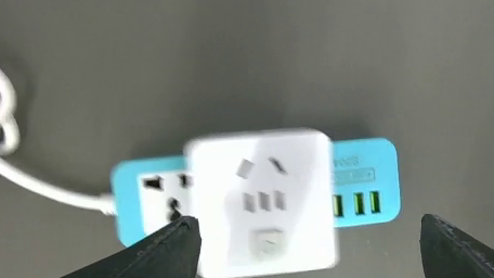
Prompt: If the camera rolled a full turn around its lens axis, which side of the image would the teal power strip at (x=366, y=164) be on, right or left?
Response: right

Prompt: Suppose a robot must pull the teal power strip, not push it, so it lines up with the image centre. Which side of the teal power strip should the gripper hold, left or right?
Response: left

